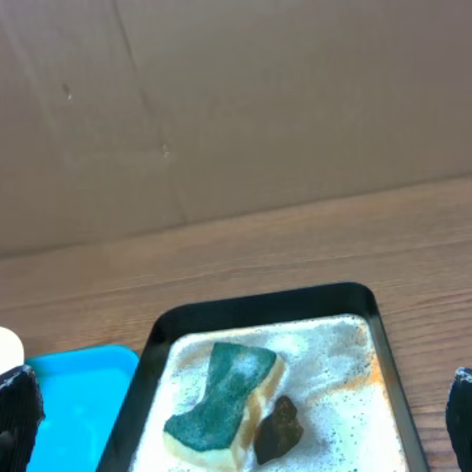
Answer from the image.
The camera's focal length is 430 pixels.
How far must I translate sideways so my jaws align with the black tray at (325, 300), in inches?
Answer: 2.8 in right
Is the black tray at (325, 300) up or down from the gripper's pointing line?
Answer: Down
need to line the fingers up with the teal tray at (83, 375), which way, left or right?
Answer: Left
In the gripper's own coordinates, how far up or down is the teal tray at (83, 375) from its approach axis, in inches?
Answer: 8.1 in down
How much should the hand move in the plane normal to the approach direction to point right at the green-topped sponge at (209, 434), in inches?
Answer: 0.8 in left, 6.0 in down
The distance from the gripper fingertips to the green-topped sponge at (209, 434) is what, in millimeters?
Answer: Around 192 mm
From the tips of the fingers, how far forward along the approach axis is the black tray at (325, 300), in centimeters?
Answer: Around 23.7 cm
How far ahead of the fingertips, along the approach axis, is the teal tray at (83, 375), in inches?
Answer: Around 8.9 in
